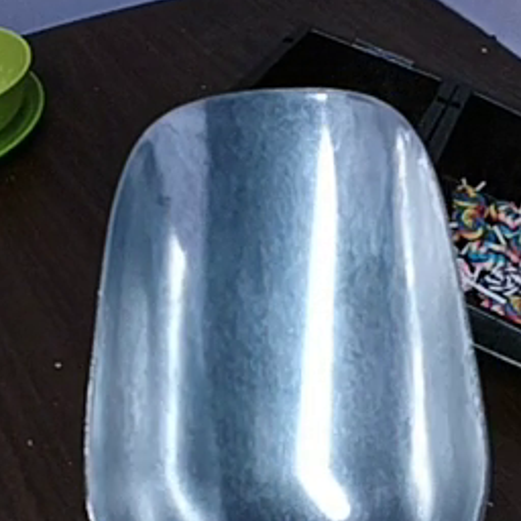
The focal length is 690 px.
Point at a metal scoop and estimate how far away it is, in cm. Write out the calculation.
Location: (290, 430)
Opposite edges: (87, 441), (483, 426)
Span in pixels = sqrt((483 - 87)**2 + (441 - 426)**2) = 396 px
Actual span ~ 5.8 cm
Depth = focal length * actual span / span in pixels = 690 * 5.8 / 396 = 10.1 cm
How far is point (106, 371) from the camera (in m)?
0.102
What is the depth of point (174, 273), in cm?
11.3
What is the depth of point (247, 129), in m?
0.125
